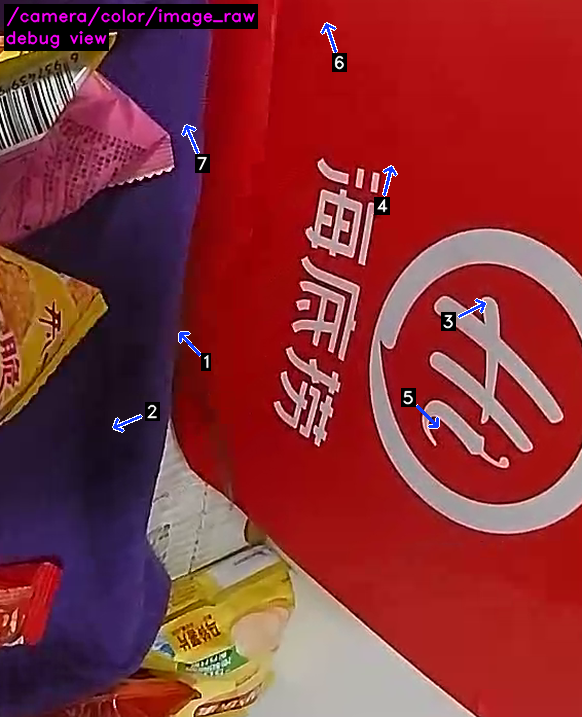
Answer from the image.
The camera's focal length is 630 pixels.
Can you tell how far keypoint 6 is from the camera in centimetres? 18.7
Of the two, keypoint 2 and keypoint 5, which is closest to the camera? keypoint 5
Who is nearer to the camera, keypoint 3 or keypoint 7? keypoint 3
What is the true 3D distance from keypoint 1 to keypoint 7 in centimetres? 9.5
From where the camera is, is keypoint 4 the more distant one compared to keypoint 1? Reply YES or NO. NO
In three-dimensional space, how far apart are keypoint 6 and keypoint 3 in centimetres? 10.2
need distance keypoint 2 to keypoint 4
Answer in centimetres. 15.5
